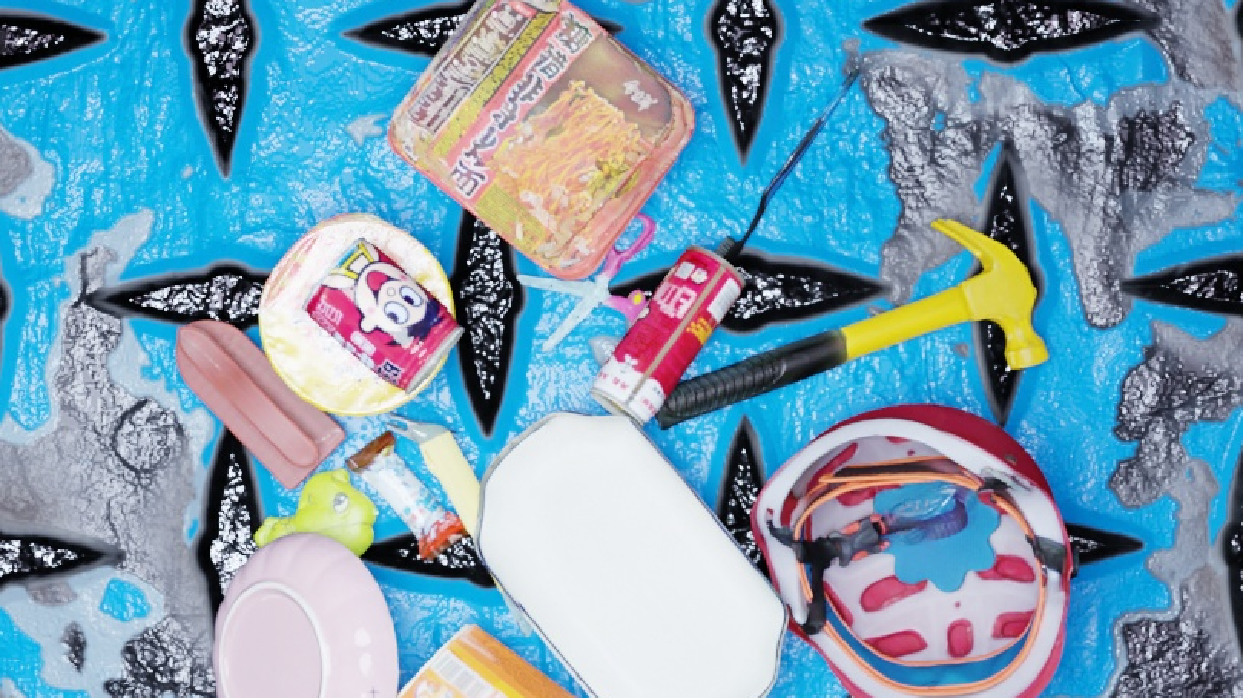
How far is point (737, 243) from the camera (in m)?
1.068
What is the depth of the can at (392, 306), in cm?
95.2
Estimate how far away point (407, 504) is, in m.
1.078
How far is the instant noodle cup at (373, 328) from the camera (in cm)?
104.1
